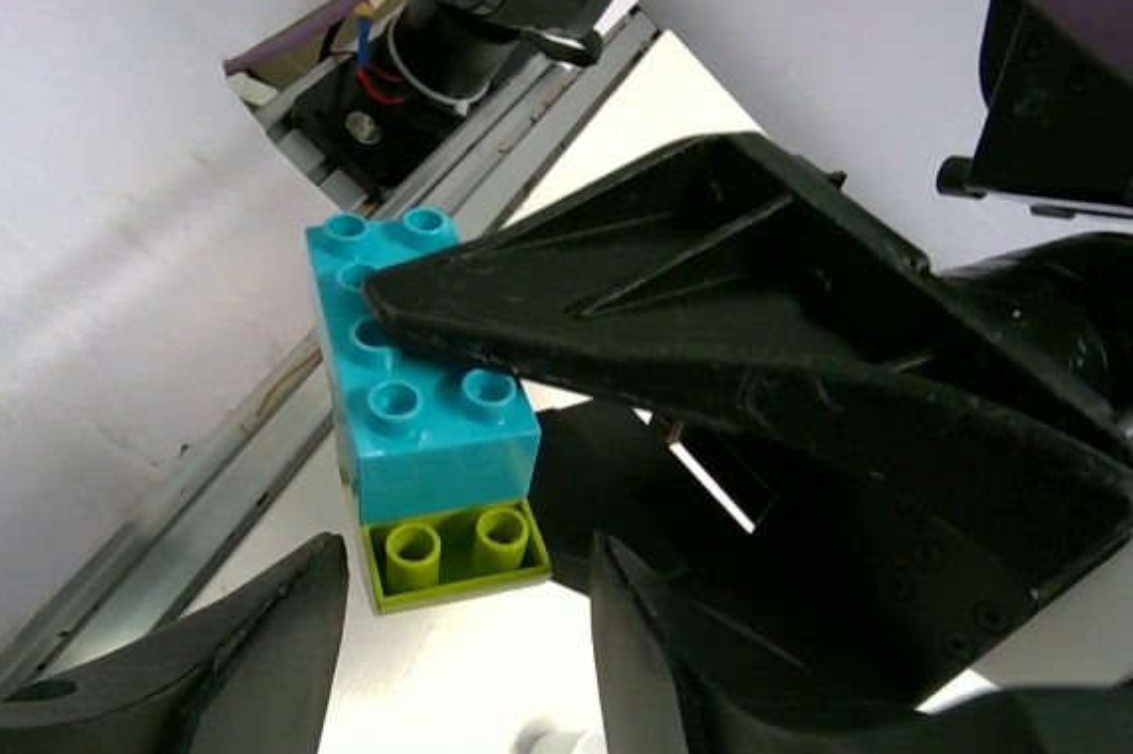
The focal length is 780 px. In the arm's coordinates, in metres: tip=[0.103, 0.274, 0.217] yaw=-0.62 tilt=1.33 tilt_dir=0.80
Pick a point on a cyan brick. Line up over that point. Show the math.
Cyan brick: pixel (419, 379)
Where the gripper would land: (465, 554)
Offset right in the picture ≈ -0.020 m
Offset up in the picture ≈ 0.024 m
Picture right, in the arm's axes = (cos(yaw), sin(yaw)) = (cos(-0.62), sin(-0.62)) = (0.814, -0.581)
Picture up, in the arm's axes = (-sin(yaw), cos(yaw)) = (0.581, 0.814)
Move = offset right · picture right + offset up · picture up = -0.020 · (0.814, -0.581) + 0.024 · (0.581, 0.814) = (-0.002, 0.031) m
Target = tip + move = (0.103, 0.274) + (-0.002, 0.031) = (0.101, 0.305) m
Length of the move = √((-0.002)² + 0.031²) = 0.031 m
Lined up before moving (within 0.02 m)? 0.031 ≥ 0.02, so no
